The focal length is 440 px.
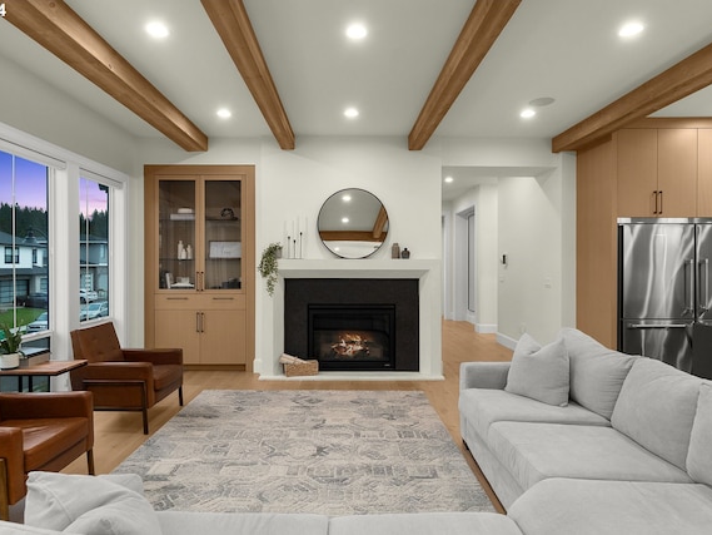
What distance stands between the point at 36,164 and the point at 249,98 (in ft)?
6.29

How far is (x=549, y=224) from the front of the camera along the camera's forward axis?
5.65 metres

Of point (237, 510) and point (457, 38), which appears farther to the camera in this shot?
point (457, 38)

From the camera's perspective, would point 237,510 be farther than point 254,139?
No

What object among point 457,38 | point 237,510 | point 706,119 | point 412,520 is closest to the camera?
point 412,520

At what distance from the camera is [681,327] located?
4.49 m

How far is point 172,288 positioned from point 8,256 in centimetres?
197

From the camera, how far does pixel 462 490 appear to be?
246 cm

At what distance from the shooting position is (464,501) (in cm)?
234

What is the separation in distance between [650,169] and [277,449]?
14.6ft

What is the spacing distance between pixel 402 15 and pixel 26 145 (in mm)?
3067

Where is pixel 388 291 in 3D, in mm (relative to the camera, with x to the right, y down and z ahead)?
(384, 282, 5268)

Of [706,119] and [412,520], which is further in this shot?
[706,119]

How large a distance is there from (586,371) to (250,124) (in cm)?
393

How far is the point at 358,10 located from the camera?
2.64m

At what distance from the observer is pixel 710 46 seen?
312 centimetres

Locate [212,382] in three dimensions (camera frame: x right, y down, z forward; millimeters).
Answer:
(-1576, 1261, 4839)

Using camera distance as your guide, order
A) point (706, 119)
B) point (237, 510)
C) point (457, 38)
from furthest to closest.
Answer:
point (706, 119)
point (457, 38)
point (237, 510)

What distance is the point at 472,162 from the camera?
5284 mm

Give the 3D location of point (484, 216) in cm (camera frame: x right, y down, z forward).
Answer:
(251, -100, 870)

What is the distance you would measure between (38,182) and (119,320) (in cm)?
189

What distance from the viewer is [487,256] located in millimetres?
8674

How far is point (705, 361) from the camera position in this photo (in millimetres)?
2329
